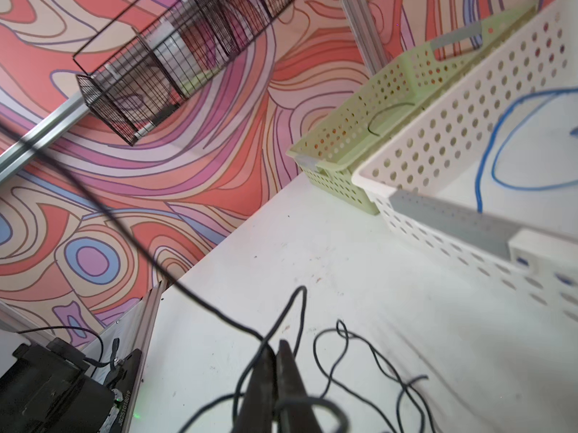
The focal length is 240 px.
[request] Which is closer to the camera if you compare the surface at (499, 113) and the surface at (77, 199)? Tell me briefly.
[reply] The nearer one is the surface at (499, 113).
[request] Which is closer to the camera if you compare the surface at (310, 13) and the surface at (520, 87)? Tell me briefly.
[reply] The nearer one is the surface at (520, 87).
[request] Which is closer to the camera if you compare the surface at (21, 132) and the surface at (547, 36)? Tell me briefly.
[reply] The nearer one is the surface at (547, 36).
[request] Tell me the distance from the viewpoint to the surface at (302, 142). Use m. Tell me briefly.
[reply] 0.459 m or so.
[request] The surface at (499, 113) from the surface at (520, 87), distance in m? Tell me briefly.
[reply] 0.032 m
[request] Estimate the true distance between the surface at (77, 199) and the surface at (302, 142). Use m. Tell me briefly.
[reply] 0.491 m or so.
